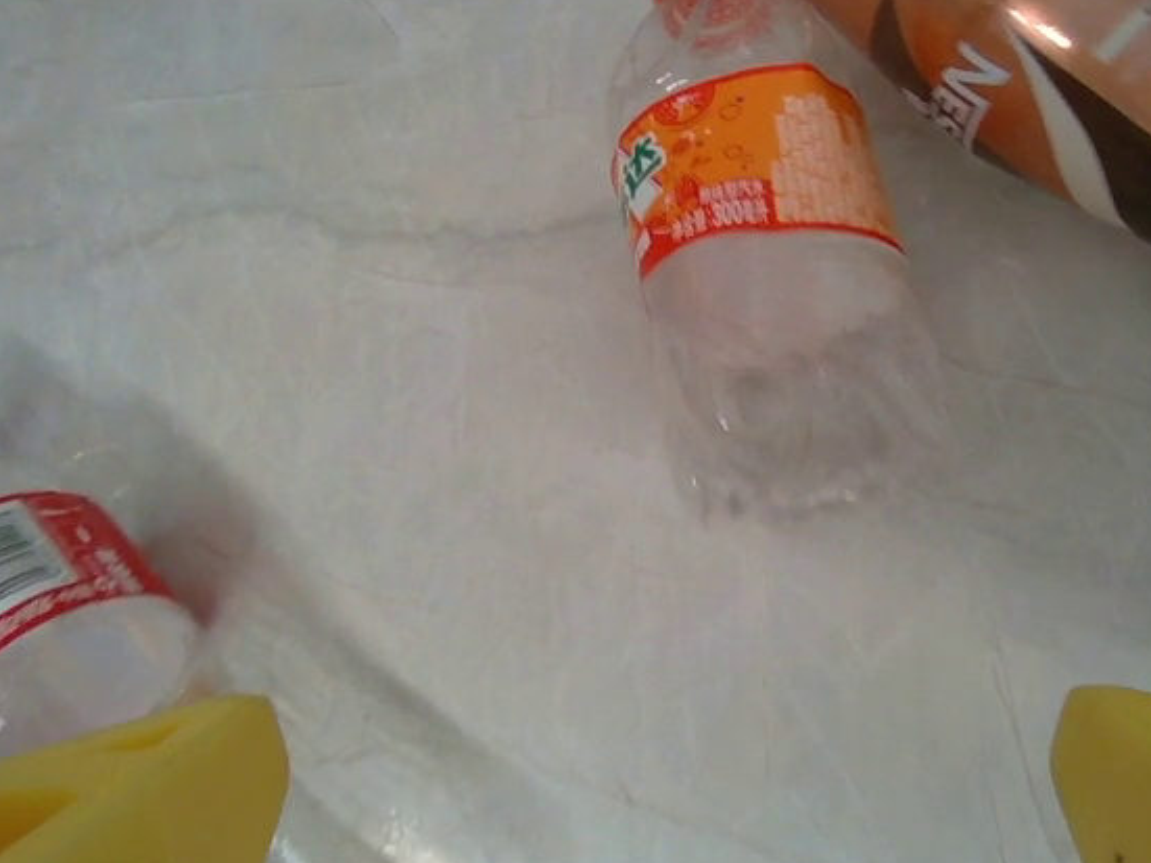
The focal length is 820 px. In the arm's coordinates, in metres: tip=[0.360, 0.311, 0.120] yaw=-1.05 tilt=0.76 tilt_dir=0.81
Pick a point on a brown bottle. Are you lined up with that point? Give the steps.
Brown bottle: pixel (1081, 67)
Going straight down, the gripper lands at: (786, 689)
Gap right in the image ≈ 0.067 m
Gap up in the image ≈ 0.111 m
Image right, in the arm's axes = (cos(yaw), sin(yaw)) = (cos(-1.05), sin(-1.05)) = (0.498, -0.867)
Image up, in the arm's axes = (-sin(yaw), cos(yaw)) = (0.867, 0.498)
Move = gap right * image right + gap up * image up = 0.067 * (0.498, -0.867) + 0.111 * (0.867, 0.498) = (0.130, -0.003) m
Target = tip + move = (0.360, 0.311) + (0.130, -0.003) = (0.490, 0.308) m
Distance to move = sqrt(0.130^2 + (-0.003)^2) = 0.130 m
Lined up (within 0.02 m)? 0.130 >= 0.02, so no
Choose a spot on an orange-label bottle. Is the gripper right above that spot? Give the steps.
Orange-label bottle: pixel (769, 278)
Going straight down, the gripper lands at: (786, 689)
Gap right in the image ≈ 0.009 m (measured parallel to the ground, though from here the point appears left of the landing spot)
Gap up in the image ≈ 0.074 m
Image right, in the arm's axes = (cos(yaw), sin(yaw)) = (cos(-1.05), sin(-1.05)) = (0.498, -0.867)
Image up, in the arm's axes = (-sin(yaw), cos(yaw)) = (0.867, 0.498)
Move = gap right * image right + gap up * image up = 0.009 * (0.498, -0.867) + 0.074 * (0.867, 0.498) = (0.069, 0.029) m
Target = tip + move = (0.360, 0.311) + (0.069, 0.029) = (0.429, 0.340) m
Distance to move = sqrt(0.069^2 + 0.029^2) = 0.075 m
Lined up (within 0.02 m)? 0.075 >= 0.02, so no
